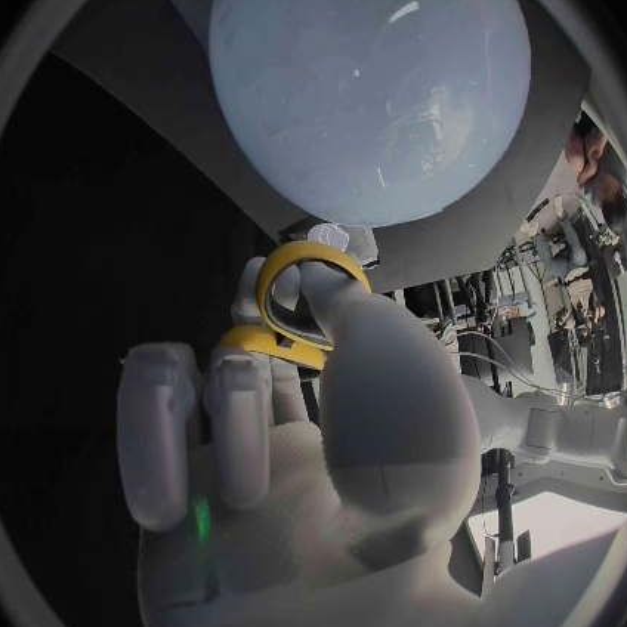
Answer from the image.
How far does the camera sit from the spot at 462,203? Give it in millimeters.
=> 304mm
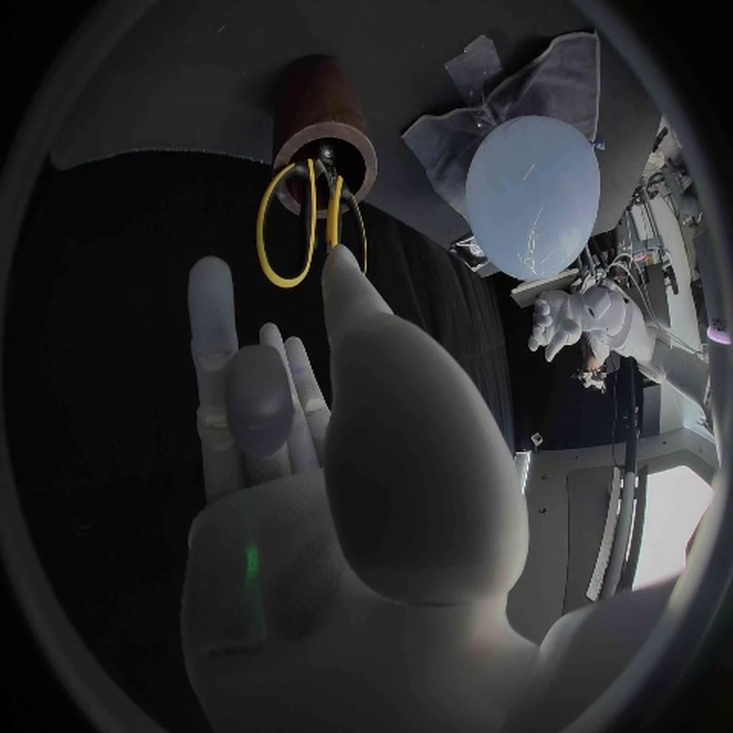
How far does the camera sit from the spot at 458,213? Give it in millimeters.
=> 366mm
